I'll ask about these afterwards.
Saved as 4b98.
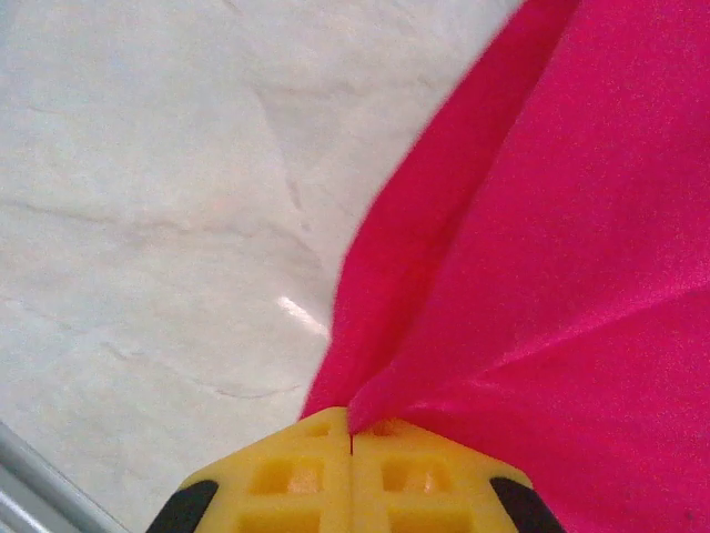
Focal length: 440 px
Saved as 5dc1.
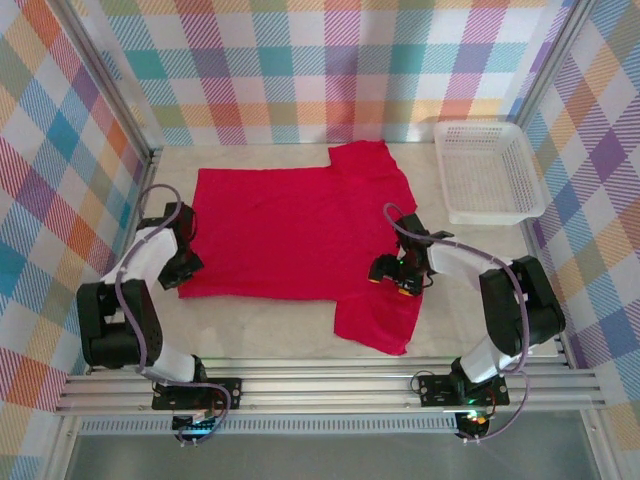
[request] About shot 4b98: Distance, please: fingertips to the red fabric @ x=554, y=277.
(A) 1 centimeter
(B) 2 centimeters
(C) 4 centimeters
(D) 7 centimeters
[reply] D
